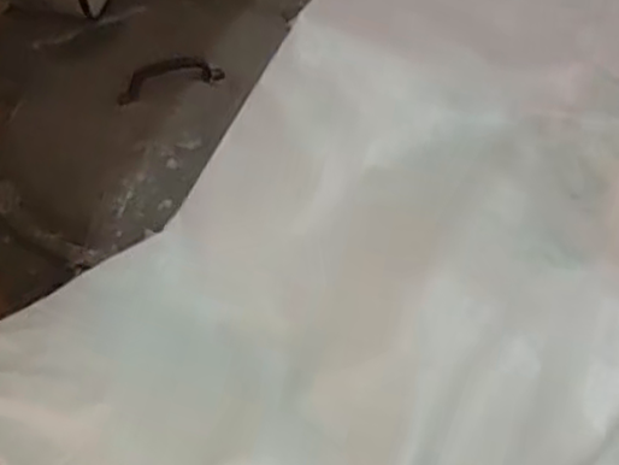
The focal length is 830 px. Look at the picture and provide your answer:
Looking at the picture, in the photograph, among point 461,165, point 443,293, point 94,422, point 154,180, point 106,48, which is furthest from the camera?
point 106,48

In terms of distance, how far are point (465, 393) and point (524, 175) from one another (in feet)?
0.69

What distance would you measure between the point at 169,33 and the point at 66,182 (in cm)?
27.8

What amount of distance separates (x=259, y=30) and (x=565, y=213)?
56.5 cm

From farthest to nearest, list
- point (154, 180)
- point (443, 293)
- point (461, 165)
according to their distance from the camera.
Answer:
point (154, 180)
point (461, 165)
point (443, 293)

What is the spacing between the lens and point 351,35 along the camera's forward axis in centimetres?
70.3

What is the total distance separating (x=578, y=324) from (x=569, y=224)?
8.9 centimetres

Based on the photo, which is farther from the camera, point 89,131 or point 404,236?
point 89,131

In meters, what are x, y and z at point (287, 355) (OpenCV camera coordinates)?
(-0.016, 0.090, 0.609)

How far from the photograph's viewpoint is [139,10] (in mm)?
1086

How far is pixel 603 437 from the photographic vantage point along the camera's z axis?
0.60 m

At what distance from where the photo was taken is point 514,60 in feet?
2.27

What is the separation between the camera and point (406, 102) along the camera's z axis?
2.312ft

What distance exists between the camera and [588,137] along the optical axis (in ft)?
2.31

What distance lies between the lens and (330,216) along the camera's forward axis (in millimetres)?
670

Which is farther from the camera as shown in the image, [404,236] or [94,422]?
[404,236]

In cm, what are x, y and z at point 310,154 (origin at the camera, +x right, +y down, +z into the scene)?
(0.1, -6.5, 69.8)

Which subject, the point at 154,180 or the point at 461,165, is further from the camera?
the point at 154,180

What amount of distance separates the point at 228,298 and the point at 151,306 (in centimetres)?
5.9

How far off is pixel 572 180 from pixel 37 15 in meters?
0.74

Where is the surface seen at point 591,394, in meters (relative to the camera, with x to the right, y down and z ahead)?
(0.209, 0.120, 0.612)

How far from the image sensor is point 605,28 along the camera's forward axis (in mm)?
669

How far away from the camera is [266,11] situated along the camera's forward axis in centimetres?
112.7
